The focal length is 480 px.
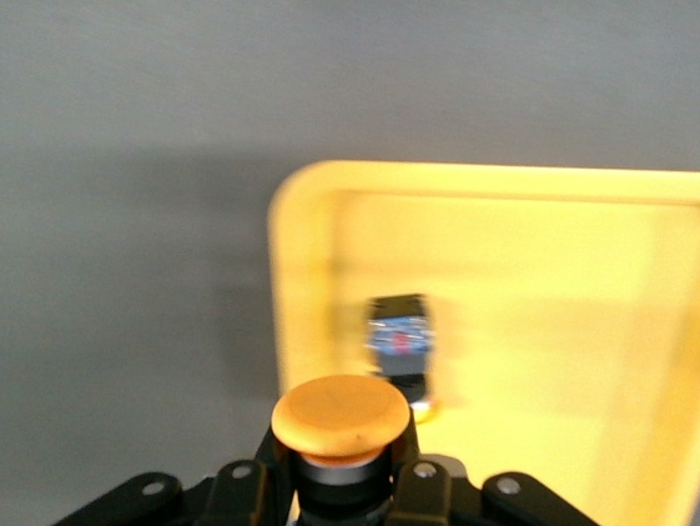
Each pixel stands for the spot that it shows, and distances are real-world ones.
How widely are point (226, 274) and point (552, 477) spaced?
0.890 feet

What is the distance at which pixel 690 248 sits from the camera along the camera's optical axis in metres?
0.268

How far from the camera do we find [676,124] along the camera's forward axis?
24.7 centimetres

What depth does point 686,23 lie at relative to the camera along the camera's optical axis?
0.754 feet

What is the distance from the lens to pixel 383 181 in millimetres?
246

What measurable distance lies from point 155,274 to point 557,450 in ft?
0.979

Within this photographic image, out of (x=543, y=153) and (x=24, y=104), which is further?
(x=24, y=104)

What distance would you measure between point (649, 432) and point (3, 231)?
1.466ft

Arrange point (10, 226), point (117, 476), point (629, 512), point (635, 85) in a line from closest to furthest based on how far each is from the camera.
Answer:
point (635, 85) → point (10, 226) → point (629, 512) → point (117, 476)

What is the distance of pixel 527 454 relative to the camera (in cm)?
33.5

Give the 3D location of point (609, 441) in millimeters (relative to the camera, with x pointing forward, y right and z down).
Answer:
(323, 179, 123)

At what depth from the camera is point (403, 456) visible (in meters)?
0.126

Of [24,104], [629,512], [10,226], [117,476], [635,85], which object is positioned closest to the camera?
[635,85]

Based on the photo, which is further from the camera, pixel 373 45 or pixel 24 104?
pixel 24 104

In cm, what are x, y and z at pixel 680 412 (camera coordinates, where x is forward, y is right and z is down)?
(29.3, 20.9, 9.5)

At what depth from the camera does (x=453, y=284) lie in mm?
292

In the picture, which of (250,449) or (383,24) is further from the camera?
(250,449)

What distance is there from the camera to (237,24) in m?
0.254

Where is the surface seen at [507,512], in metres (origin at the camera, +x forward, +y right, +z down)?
(0.099, 0.033, 0.052)

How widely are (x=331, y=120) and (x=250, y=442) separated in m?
0.241

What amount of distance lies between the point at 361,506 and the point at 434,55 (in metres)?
0.214

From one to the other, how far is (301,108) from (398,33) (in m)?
0.064

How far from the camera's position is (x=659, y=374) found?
29.9 cm
